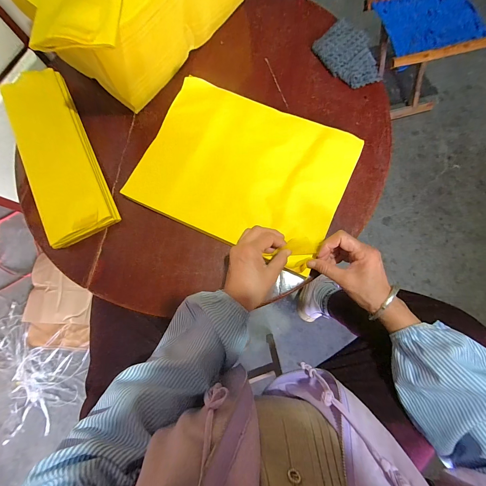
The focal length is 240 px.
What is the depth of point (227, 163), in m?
0.41
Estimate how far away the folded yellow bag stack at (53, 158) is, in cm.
44.5
